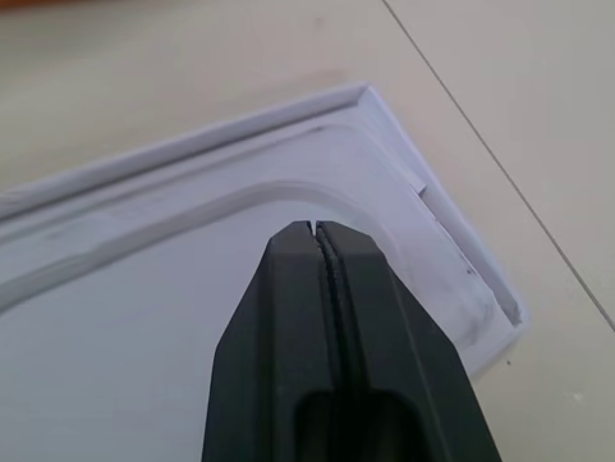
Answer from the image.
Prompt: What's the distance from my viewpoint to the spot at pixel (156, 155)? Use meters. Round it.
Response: 0.14 meters.

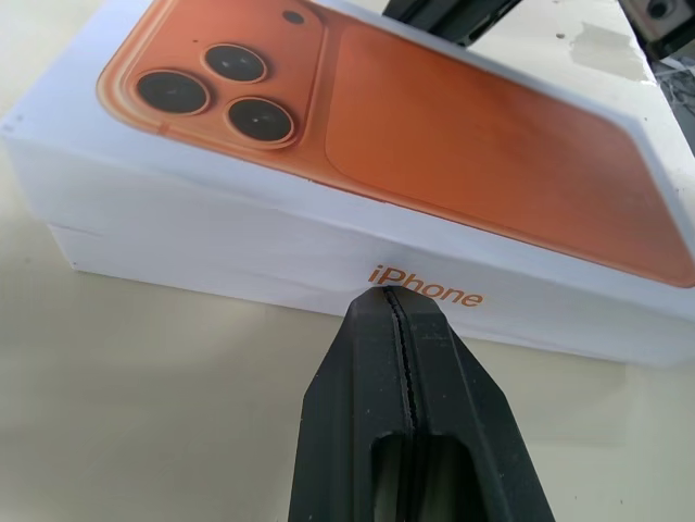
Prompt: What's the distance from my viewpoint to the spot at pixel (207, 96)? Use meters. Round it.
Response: 0.09 meters.

